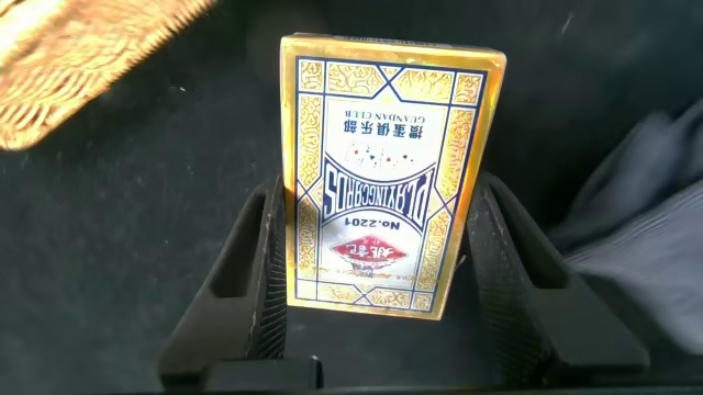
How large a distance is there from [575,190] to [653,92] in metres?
0.055

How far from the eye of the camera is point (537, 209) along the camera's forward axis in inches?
7.23

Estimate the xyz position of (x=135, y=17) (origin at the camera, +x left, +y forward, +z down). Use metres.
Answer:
(0.089, 0.150, -0.077)

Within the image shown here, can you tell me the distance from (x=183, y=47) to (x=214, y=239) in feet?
0.330

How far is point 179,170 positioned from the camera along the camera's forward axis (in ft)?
0.621

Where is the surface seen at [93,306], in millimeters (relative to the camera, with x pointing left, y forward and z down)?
(154, 215, 68)

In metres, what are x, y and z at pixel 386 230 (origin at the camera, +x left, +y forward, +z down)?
(-0.013, 0.111, 0.011)

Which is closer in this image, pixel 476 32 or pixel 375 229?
pixel 375 229

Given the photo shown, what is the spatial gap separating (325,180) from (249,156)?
3.59 inches

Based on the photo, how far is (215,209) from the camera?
0.634 feet

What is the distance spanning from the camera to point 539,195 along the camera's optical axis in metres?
0.181

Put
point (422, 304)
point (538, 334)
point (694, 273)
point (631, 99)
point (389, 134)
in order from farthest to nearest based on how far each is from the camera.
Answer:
point (631, 99)
point (694, 273)
point (422, 304)
point (389, 134)
point (538, 334)

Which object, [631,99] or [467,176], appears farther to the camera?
[631,99]

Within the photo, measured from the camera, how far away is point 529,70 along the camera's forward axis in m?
0.166

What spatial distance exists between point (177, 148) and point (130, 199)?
0.138 feet

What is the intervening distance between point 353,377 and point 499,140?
6.34 inches

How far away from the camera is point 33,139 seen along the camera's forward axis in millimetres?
188

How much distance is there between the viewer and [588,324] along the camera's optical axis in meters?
0.067

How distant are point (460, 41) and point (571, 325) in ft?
0.452

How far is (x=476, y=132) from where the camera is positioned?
0.097 metres

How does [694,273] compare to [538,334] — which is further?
[694,273]

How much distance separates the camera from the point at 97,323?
0.715 ft

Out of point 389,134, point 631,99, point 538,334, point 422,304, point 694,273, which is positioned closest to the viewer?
point 538,334
